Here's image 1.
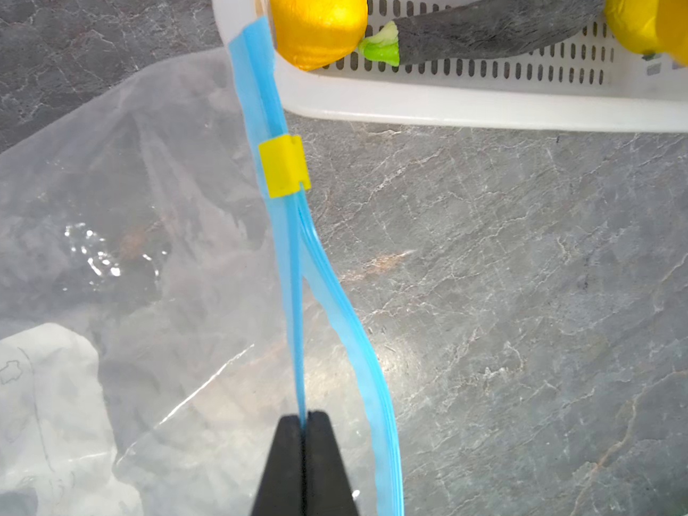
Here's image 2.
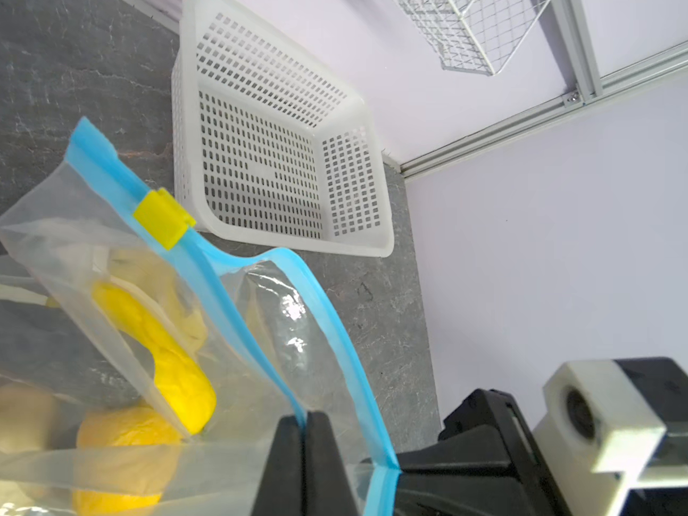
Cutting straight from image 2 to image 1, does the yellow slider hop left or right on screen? right
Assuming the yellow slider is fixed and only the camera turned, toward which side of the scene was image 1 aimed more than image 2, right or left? left
